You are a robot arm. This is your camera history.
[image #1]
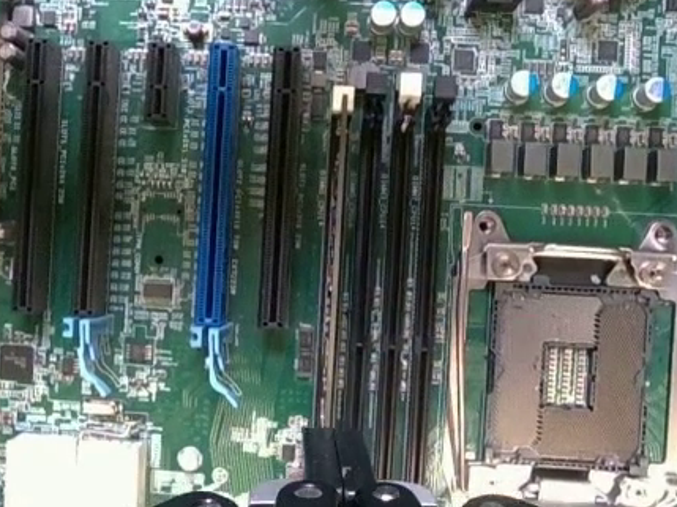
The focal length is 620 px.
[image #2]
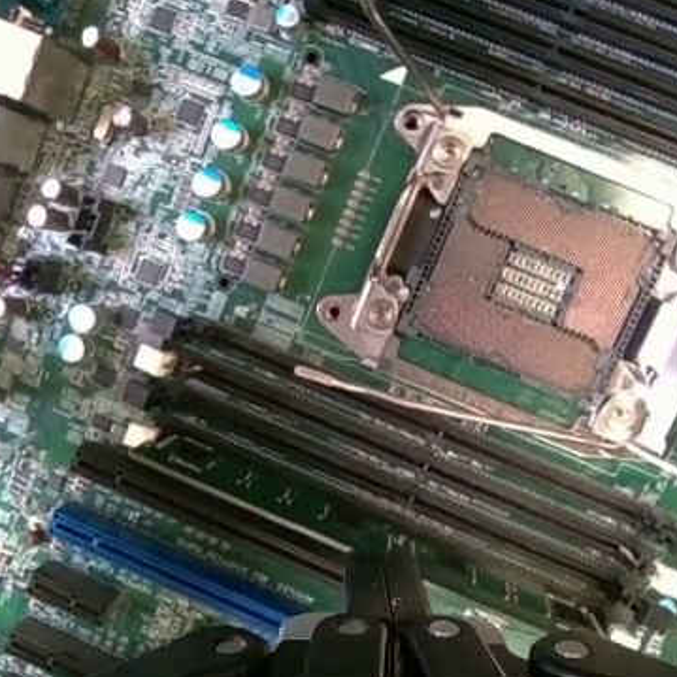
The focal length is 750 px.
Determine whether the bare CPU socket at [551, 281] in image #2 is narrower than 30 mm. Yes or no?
No
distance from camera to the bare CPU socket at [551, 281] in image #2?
202 mm
